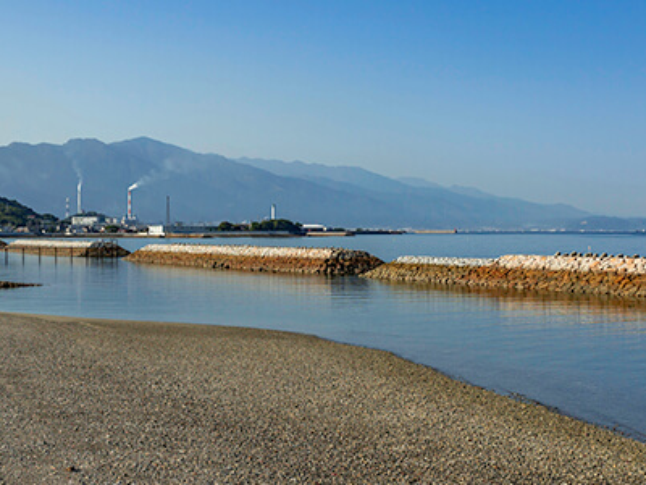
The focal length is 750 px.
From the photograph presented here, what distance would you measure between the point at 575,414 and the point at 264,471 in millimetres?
6046

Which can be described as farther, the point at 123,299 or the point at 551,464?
the point at 123,299

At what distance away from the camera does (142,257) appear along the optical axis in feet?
240

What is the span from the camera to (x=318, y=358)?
1502 cm

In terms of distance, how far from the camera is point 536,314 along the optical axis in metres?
26.3

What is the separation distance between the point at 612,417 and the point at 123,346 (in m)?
9.35

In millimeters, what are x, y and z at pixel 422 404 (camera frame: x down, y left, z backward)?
(2306, -1395, -10856)

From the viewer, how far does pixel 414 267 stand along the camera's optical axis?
47.3 metres

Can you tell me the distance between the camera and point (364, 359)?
598 inches

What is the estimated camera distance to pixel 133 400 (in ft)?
33.0

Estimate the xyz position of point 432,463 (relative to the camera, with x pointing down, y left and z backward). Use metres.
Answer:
(2.28, -1.11, -7.90)

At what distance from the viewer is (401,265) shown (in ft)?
160

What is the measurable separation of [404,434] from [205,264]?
54411 mm

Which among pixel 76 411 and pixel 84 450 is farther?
pixel 76 411

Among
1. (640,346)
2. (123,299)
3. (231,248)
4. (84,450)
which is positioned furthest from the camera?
(231,248)

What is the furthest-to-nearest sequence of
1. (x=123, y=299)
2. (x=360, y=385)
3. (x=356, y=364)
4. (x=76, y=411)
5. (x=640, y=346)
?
1. (x=123, y=299)
2. (x=640, y=346)
3. (x=356, y=364)
4. (x=360, y=385)
5. (x=76, y=411)

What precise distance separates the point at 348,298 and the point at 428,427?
23.6 m

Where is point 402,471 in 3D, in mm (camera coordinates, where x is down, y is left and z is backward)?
(2257, -779, -7529)

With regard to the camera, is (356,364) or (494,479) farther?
(356,364)

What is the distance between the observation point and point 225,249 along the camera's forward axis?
223 ft

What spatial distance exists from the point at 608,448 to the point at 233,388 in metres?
5.14

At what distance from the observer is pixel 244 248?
66954 mm

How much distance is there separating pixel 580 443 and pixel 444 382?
3.84 m
